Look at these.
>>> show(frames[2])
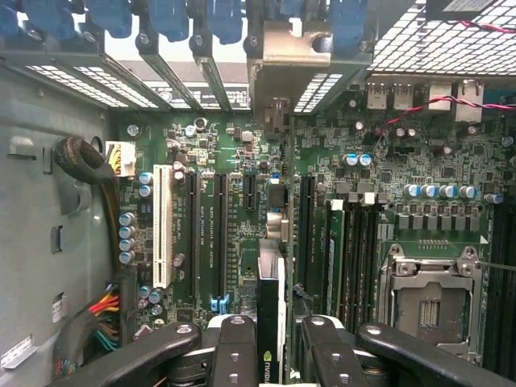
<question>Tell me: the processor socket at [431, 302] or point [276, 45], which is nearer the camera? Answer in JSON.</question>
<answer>{"estimate": "point [276, 45]"}</answer>
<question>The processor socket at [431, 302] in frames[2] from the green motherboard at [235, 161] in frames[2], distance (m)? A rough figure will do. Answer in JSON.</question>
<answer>{"estimate_m": 0.18}</answer>
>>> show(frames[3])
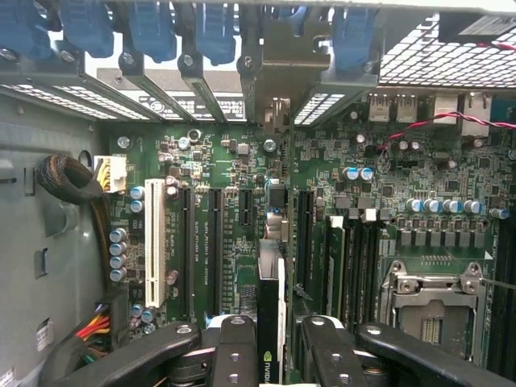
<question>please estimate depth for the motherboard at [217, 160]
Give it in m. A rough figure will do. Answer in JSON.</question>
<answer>{"estimate_m": 0.22}</answer>
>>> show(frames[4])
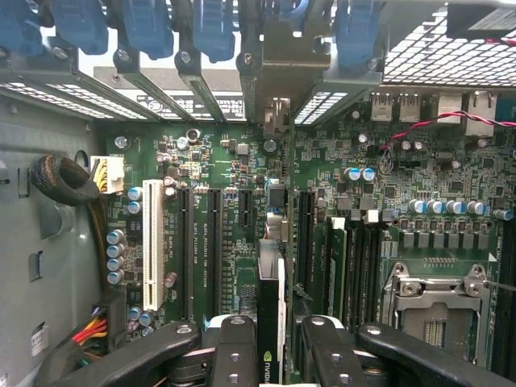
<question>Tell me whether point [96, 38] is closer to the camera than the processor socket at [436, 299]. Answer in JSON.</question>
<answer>{"estimate": true}</answer>
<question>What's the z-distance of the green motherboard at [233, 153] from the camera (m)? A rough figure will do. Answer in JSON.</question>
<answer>{"estimate_m": 0.21}</answer>
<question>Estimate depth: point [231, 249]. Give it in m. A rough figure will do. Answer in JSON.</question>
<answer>{"estimate_m": 0.22}</answer>
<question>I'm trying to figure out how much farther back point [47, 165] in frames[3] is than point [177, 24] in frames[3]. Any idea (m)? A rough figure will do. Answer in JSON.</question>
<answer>{"estimate_m": 0.06}</answer>
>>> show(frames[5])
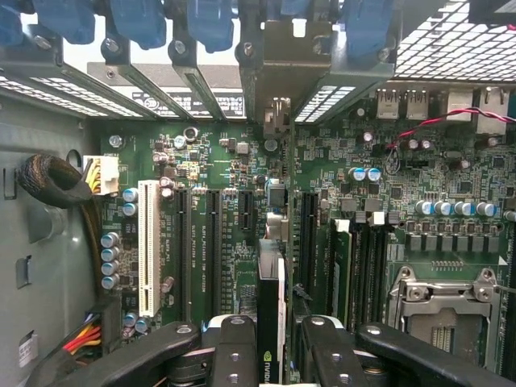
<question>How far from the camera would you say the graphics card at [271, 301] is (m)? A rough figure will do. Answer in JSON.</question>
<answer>{"estimate_m": 0.13}</answer>
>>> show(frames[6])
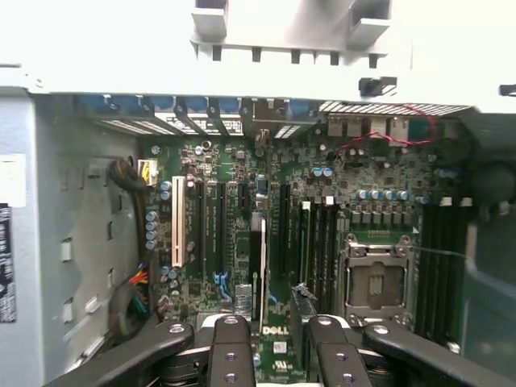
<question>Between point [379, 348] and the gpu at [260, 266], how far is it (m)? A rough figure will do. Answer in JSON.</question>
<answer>{"estimate_m": 0.15}</answer>
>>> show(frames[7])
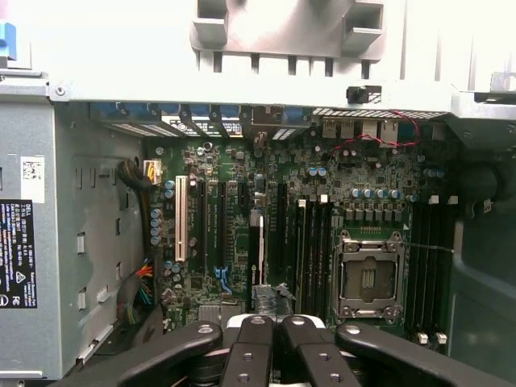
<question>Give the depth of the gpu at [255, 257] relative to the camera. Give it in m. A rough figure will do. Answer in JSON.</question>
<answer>{"estimate_m": 0.26}</answer>
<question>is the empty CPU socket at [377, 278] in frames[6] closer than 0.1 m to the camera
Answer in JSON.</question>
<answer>{"estimate": false}</answer>
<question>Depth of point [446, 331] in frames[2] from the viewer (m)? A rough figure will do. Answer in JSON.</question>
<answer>{"estimate_m": 0.23}</answer>
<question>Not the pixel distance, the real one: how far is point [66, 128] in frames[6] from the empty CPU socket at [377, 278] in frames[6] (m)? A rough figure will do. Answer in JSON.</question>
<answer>{"estimate_m": 0.30}</answer>
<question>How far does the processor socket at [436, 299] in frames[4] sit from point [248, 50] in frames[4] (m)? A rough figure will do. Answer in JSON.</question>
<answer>{"estimate_m": 0.21}</answer>
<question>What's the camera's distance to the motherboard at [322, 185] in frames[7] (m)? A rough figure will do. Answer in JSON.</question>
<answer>{"estimate_m": 0.33}</answer>
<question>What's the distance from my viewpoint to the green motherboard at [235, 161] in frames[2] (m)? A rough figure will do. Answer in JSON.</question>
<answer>{"estimate_m": 0.23}</answer>
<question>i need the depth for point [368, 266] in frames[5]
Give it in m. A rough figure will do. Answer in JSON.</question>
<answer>{"estimate_m": 0.21}</answer>
